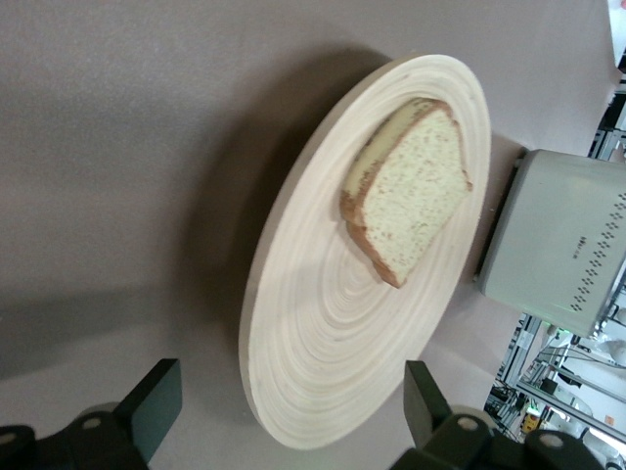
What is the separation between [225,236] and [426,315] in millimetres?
256

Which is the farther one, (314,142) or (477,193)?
(477,193)

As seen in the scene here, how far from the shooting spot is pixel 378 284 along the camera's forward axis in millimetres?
326

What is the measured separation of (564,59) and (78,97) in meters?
0.700

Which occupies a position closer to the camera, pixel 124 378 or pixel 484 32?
pixel 124 378

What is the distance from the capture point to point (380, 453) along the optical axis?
1.848ft

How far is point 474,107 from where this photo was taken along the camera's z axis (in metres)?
0.290

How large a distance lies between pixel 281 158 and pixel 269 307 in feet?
0.283

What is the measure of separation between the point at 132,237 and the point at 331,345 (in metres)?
0.175

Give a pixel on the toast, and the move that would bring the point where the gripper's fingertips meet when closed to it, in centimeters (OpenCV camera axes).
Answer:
(411, 187), offset (7.6, -9.8, 9.9)

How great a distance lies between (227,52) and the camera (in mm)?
175

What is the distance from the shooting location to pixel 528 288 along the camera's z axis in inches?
21.87

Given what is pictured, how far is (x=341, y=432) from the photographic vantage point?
30.7 centimetres

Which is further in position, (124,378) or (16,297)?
(124,378)

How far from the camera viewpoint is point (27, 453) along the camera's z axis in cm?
9.8

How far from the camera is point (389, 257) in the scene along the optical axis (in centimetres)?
28.7

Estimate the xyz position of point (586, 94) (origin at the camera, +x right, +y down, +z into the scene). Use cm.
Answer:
(57.3, -30.7, 79.7)

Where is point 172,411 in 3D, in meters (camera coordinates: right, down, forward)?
(-0.055, 0.066, 0.143)
